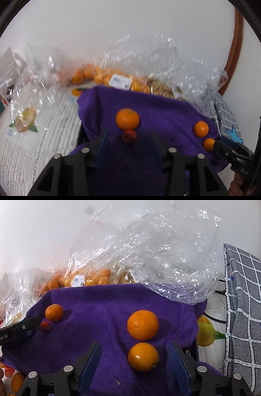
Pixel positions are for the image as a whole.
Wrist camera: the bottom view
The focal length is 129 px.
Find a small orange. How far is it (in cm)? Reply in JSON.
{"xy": [143, 356], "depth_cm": 13.2}
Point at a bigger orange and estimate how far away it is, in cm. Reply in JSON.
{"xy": [142, 324], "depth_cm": 16.2}
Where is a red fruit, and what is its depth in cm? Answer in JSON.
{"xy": [46, 326], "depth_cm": 21.4}
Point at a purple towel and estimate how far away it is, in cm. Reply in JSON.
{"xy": [99, 314], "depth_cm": 24.0}
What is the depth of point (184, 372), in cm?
7.1
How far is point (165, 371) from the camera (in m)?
0.135
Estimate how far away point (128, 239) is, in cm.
29.7
